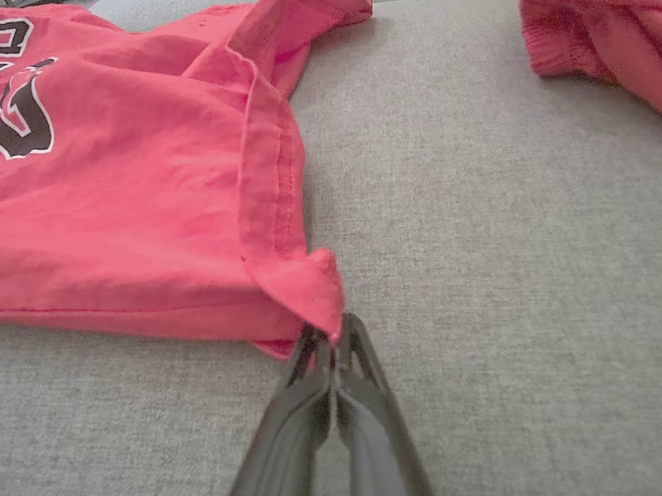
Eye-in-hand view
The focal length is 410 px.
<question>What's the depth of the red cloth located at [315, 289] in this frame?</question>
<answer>The camera is 10.1 cm from the red cloth located at [315, 289].</answer>
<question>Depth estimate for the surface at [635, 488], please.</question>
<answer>About 8.6 cm.</answer>
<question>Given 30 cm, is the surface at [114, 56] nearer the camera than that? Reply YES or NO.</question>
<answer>YES.</answer>
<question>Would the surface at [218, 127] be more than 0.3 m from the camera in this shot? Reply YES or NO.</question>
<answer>NO.</answer>
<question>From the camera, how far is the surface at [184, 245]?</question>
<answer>Around 13.5 cm.</answer>
